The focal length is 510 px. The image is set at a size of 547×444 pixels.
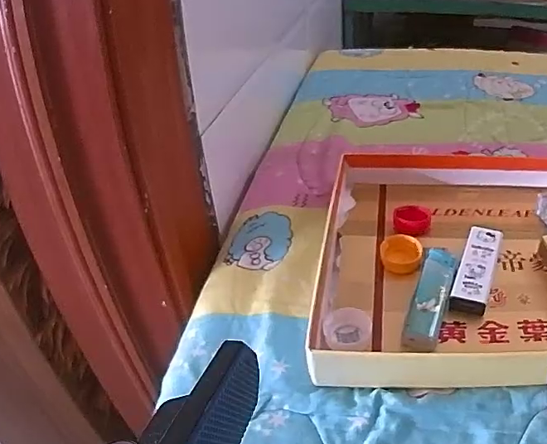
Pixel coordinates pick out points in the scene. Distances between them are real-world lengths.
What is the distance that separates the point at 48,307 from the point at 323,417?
337 mm

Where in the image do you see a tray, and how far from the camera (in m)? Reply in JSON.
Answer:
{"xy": [534, 367], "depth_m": 0.251}

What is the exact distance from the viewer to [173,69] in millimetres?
361

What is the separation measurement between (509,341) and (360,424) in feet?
0.362

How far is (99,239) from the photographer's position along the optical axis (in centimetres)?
37.6

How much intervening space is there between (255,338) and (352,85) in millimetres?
466

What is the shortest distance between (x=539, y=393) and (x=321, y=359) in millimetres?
129

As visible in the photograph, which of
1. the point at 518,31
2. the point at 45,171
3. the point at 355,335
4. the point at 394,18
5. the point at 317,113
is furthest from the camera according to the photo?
the point at 394,18

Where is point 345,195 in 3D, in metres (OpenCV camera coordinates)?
(0.063, -0.023, 0.447)

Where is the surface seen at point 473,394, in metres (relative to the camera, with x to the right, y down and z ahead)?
(0.111, 0.101, 0.266)

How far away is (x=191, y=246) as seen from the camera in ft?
1.359

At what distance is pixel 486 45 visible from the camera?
71.70 inches

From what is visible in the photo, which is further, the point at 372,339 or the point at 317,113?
the point at 317,113

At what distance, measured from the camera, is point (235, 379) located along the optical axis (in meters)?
0.109

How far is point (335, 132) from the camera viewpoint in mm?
566

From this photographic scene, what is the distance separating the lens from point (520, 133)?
0.520 meters

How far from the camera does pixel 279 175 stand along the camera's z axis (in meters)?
0.500

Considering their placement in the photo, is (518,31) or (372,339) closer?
(372,339)
